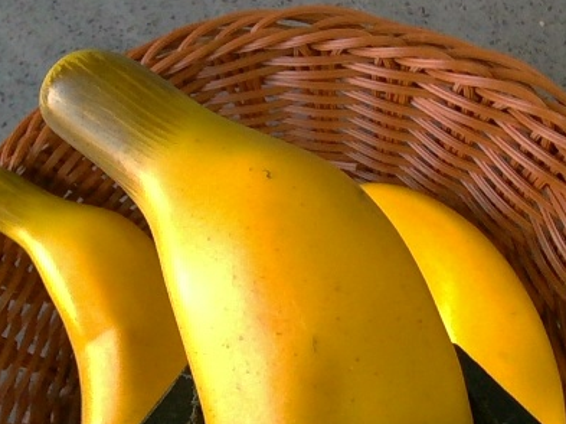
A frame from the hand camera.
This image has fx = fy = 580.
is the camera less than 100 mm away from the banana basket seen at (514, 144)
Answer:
No
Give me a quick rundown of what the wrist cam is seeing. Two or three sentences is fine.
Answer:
A brown woven wicker basket sits on a speckled grey surface, with smooth yellow banana-like fruit inside. One is right up close in the middle, partly blocking the view, with another to its left and one to its right. Dark bits, likely the gripper's fingers, show at the bottom edge.
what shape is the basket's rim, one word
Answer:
round
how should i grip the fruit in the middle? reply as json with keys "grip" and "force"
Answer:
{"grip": "close the fingers across the sides of the body, not the stem end", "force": "gentle, just enough to stop it slipping"}
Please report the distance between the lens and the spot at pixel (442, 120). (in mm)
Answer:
184 mm
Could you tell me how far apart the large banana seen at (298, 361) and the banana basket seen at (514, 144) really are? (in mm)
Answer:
132 mm
